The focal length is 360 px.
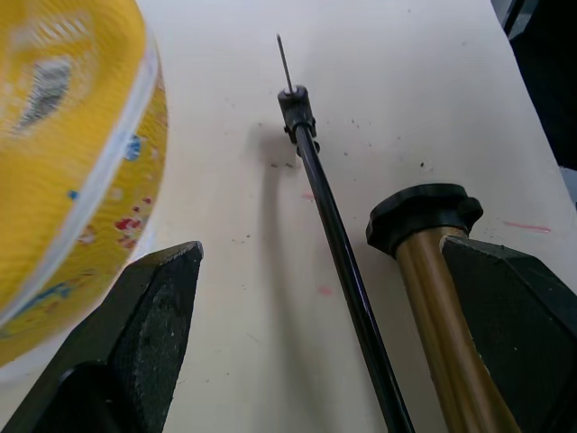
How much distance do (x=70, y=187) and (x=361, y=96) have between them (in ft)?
0.637

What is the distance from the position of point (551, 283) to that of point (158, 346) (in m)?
0.076

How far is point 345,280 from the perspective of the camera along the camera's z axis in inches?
4.84

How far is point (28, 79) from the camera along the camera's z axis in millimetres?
104

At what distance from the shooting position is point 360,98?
8.98 inches

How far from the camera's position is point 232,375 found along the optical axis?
0.406 feet

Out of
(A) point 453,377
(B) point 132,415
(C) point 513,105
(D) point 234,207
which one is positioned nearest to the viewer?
(B) point 132,415

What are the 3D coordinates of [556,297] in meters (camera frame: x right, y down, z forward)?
(0.048, 0.015, 0.063)

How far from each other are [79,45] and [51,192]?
0.057 meters

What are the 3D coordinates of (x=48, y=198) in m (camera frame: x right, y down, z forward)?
(-0.050, -0.004, 0.073)

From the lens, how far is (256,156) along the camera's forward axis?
0.636ft

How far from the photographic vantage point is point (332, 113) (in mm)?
218

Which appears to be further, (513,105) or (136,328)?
(513,105)

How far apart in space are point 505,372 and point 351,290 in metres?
0.055

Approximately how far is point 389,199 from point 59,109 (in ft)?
0.377

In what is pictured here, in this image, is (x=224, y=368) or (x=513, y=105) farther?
(x=513, y=105)

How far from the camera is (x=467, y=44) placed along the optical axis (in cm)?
27.7

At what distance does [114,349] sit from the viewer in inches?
2.19

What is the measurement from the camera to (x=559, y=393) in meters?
0.060

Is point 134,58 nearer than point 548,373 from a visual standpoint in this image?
No

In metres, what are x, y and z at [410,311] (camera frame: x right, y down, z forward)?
(0.047, 0.037, 0.138)

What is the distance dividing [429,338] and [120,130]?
114 mm

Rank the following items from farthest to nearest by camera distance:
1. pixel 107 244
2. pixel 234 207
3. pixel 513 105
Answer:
pixel 513 105, pixel 234 207, pixel 107 244
